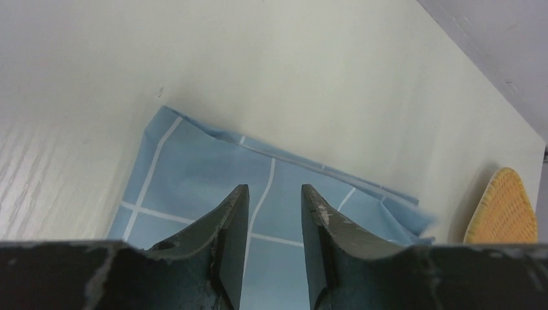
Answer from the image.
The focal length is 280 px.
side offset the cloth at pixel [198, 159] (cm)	5 left
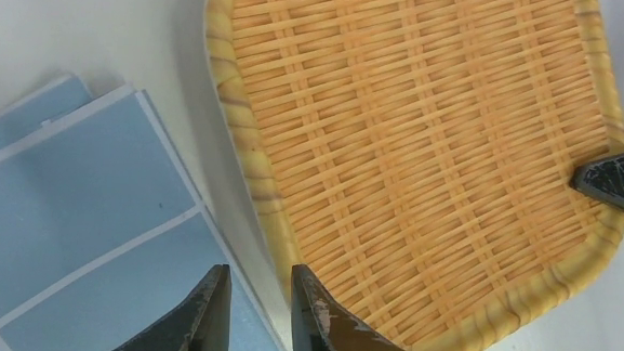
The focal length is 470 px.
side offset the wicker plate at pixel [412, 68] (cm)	7 right
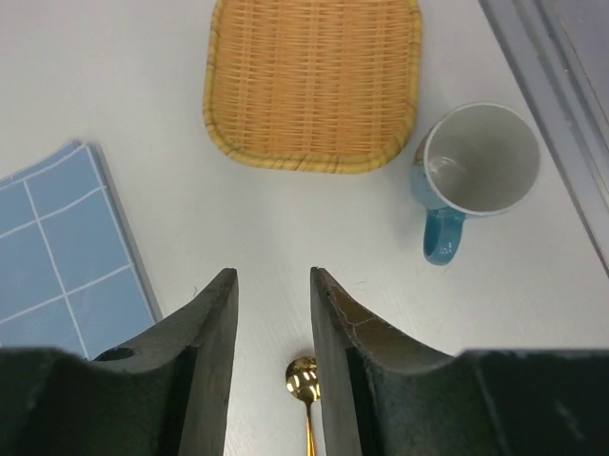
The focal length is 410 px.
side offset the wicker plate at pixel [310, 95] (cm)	3 right
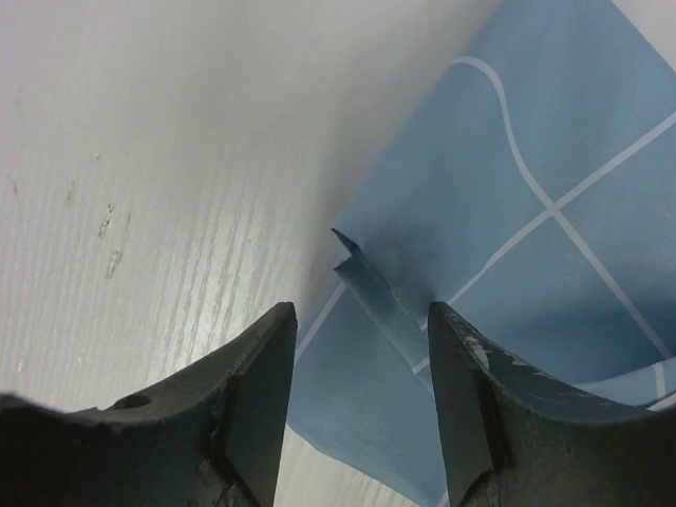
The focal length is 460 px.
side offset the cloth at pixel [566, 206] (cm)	7 right
